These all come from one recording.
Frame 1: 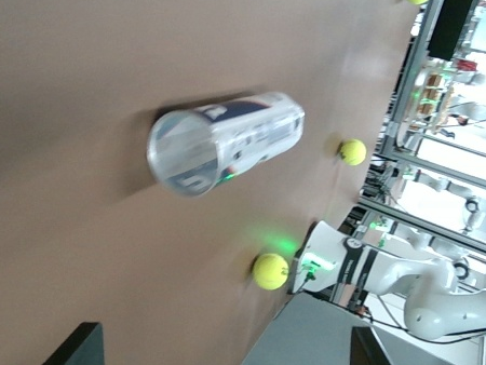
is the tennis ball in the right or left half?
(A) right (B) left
A
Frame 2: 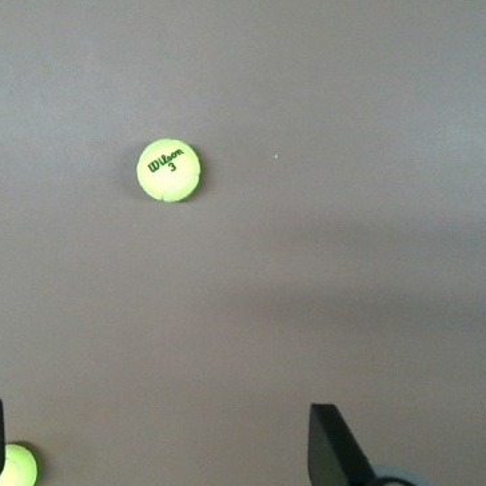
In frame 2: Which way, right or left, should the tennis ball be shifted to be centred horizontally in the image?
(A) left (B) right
B
